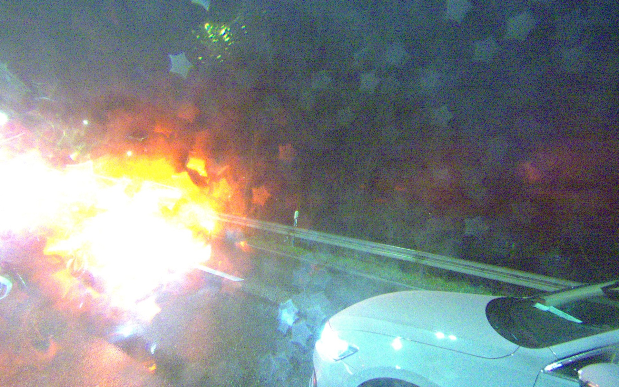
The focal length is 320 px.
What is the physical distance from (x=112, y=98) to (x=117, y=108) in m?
1.00

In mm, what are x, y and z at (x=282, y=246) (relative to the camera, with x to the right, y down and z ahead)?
(-888, 1353, 10097)

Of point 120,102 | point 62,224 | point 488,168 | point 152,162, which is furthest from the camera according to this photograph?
point 120,102

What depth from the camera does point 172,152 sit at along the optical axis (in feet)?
68.5

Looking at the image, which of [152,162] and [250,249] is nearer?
[250,249]

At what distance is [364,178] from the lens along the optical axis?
1536 cm

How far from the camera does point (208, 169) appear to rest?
65.7 feet

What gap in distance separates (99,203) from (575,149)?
1448 centimetres

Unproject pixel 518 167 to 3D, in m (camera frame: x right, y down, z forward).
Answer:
(8.75, -1.39, 13.38)

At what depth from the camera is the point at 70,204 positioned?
4.80 metres

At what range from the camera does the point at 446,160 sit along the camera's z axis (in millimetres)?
14414

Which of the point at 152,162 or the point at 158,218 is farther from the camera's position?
the point at 152,162

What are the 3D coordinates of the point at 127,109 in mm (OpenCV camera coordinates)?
(-19061, -9272, 33044)

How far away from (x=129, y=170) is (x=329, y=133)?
19250 mm

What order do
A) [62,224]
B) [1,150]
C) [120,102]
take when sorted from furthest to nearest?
1. [120,102]
2. [1,150]
3. [62,224]

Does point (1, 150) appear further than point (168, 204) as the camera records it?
Yes

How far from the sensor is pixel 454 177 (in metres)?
12.5

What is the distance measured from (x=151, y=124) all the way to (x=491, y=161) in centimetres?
3403

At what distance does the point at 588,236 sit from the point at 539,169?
133 inches

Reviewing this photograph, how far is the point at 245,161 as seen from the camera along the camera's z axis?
650 inches

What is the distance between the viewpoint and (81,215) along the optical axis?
4427mm

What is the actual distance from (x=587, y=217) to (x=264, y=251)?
38.7 feet

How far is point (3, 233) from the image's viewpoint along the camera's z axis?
6122 millimetres
